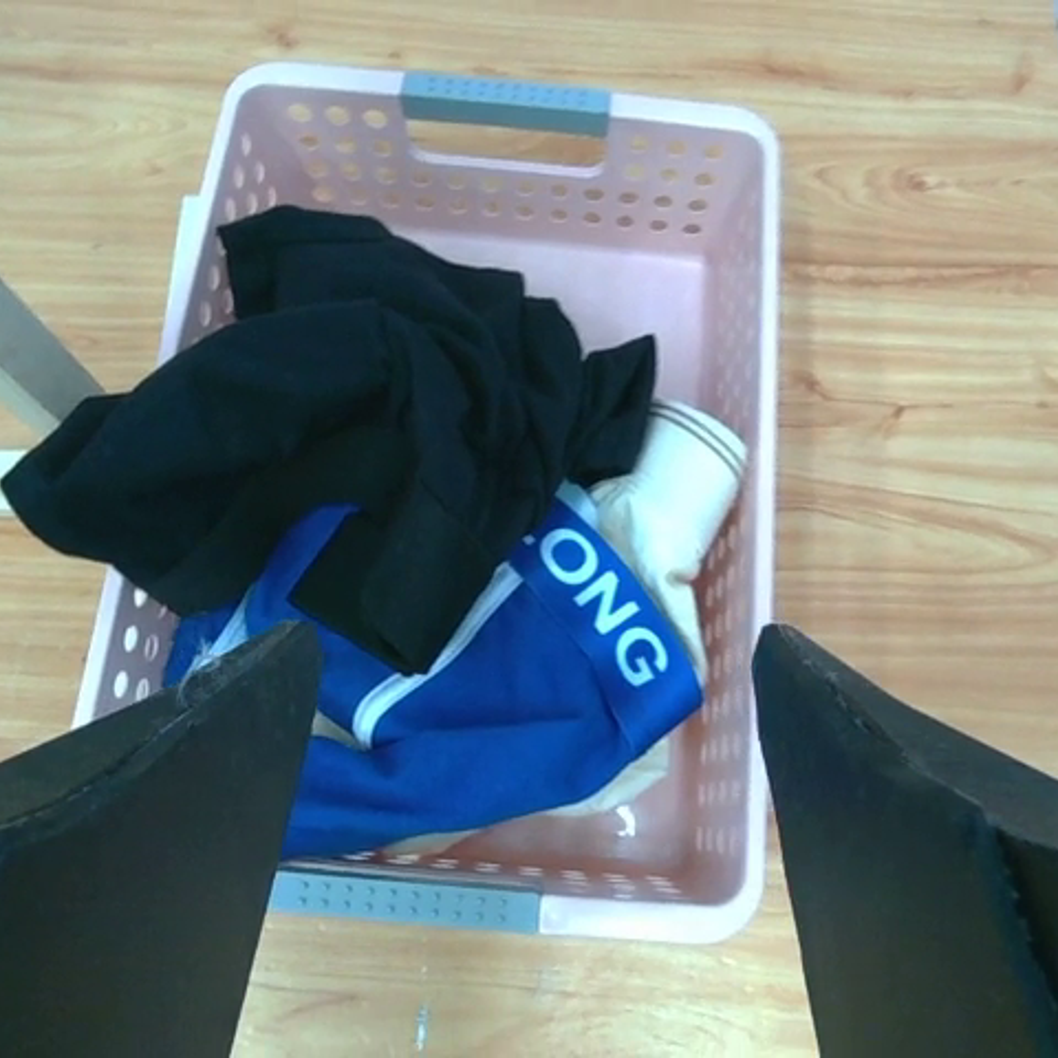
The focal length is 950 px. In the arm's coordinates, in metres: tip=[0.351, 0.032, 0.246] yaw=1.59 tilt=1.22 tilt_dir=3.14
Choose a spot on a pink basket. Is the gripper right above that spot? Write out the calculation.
Pink basket: pixel (708, 137)
Spot straight below the gripper: (533, 757)
Offset right in the image: about 0.064 m
Offset up in the image: about 0.229 m
Image right, in the arm's axes = (cos(yaw), sin(yaw)) = (cos(1.59), sin(1.59)) = (-0.019, 1.000)
Image up, in the arm's axes = (-sin(yaw), cos(yaw)) = (-1.000, -0.019)
Move = offset right * image right + offset up * image up = 0.064 * (-0.019, 1.000) + 0.229 * (-1.000, -0.019) = (-0.230, 0.060) m
New position = tip + move = (0.351, 0.032) + (-0.230, 0.060) = (0.121, 0.092) m
Distance to move = sqrt((-0.230)^2 + 0.060^2) = 0.238 m
Lined up (within 0.02 m)? 0.238 >= 0.02, so no
